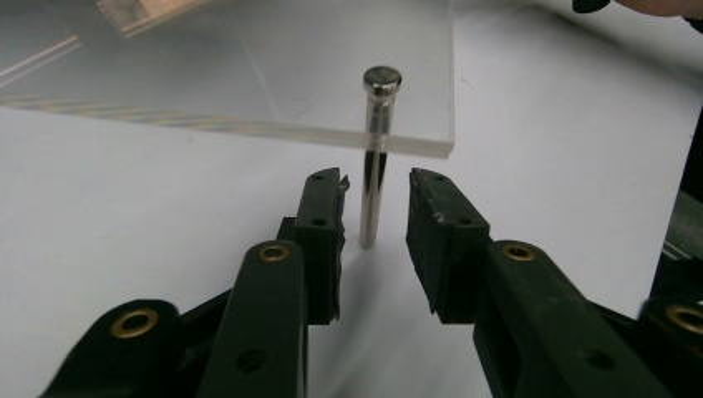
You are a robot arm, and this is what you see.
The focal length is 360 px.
Q1. Find the depth of the spot at pixel 332,360. [cm]
A1. 10.7

Q2. Find the depth of the spot at pixel 322,25. [cm]
A2. 21.2

Q3. Find the depth of the spot at pixel 407,174. [cm]
A3. 15.6

Q4. Find the depth of the spot at pixel 19,262. [cm]
A4. 10.6

